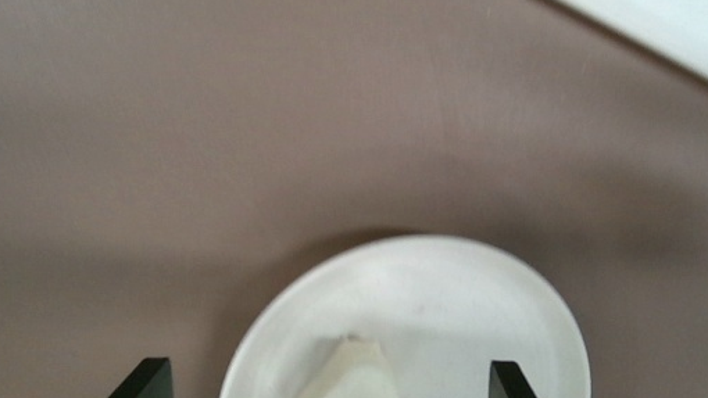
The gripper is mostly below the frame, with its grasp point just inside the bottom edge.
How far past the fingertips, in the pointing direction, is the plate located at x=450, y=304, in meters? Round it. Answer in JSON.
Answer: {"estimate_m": 0.12}
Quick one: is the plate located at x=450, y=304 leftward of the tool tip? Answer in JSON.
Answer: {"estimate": false}
